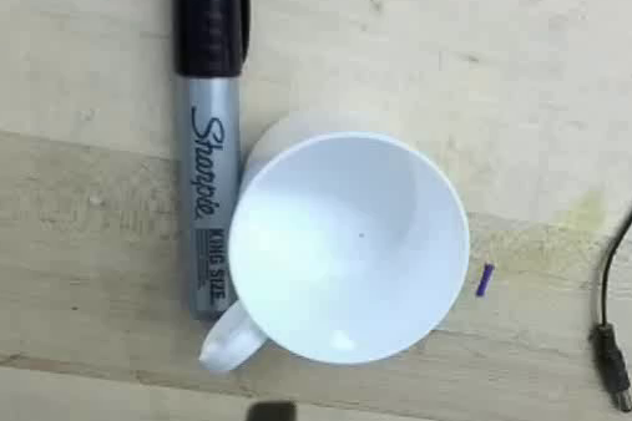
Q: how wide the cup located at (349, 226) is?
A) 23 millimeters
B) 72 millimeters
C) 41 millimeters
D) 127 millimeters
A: B) 72 millimeters
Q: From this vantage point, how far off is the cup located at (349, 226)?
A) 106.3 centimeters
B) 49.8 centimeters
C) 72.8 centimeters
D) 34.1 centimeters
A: D) 34.1 centimeters
